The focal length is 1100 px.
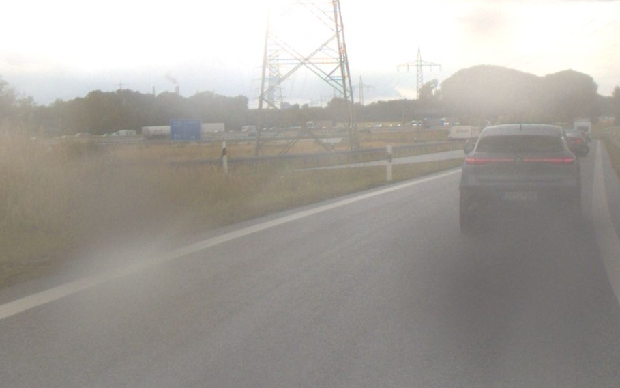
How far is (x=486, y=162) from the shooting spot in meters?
14.7

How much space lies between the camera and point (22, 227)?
18006 mm

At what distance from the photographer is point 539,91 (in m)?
14.5

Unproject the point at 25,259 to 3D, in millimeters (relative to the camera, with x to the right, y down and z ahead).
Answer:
(-3486, 754, 14174)

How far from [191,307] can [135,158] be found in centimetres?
1799

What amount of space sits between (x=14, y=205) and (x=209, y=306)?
10.7 m

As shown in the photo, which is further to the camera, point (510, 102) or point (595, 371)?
point (510, 102)

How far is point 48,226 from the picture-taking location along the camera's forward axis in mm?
19246

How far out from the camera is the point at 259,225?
17.0 meters

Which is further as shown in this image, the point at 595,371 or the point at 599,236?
the point at 599,236

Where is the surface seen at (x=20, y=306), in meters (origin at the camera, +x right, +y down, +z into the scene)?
(-2.34, 0.86, 9.37)

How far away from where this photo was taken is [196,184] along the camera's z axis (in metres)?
28.5

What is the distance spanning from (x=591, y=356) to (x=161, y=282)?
4858 millimetres

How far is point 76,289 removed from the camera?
10.4 meters

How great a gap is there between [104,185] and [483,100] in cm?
1139

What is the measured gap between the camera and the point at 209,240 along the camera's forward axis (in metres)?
15.0

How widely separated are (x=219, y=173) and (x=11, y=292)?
19.6 meters

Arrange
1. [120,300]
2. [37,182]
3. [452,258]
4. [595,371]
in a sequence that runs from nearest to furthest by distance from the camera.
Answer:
[595,371]
[120,300]
[452,258]
[37,182]

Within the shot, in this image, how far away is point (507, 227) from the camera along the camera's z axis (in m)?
14.6

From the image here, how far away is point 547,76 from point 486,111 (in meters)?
0.93

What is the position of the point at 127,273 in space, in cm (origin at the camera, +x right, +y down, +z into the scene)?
(-181, 75, 1139)

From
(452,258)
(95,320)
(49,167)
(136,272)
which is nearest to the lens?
(95,320)

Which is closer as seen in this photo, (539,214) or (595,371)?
(595,371)
